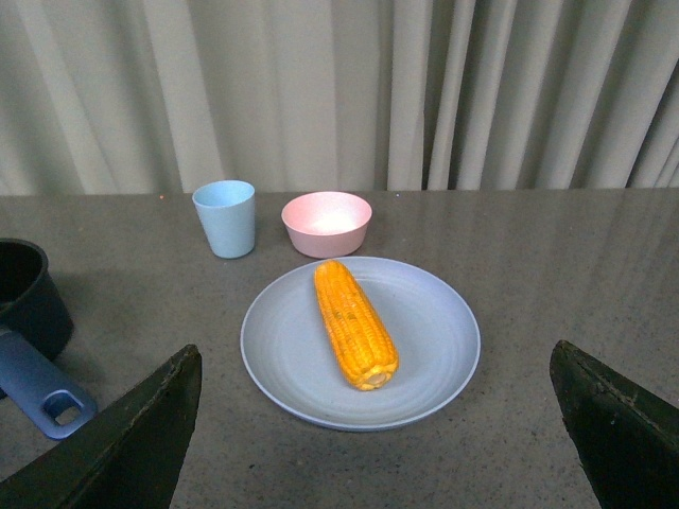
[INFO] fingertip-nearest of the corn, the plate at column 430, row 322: corn
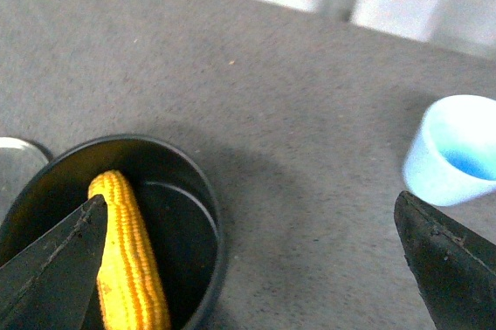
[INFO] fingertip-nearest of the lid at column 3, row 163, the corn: corn
